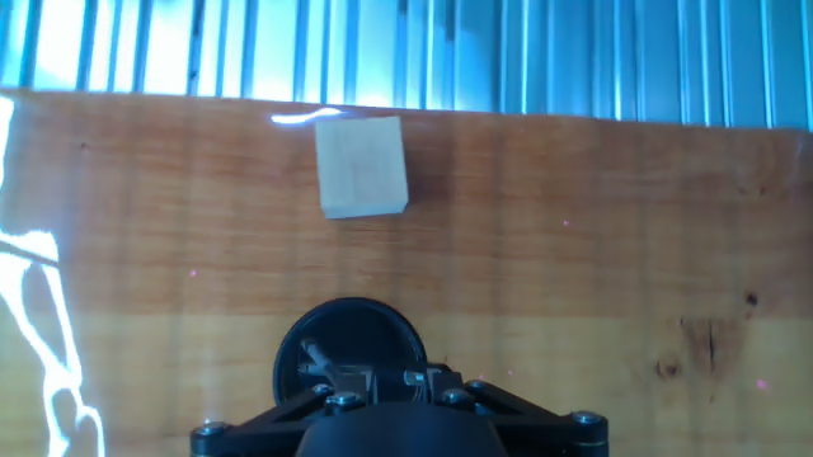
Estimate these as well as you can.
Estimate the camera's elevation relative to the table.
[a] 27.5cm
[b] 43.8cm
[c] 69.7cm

[b] 43.8cm

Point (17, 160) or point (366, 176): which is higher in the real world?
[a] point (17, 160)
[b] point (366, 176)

[b] point (366, 176)

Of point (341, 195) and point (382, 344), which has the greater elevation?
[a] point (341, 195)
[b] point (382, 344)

[b] point (382, 344)

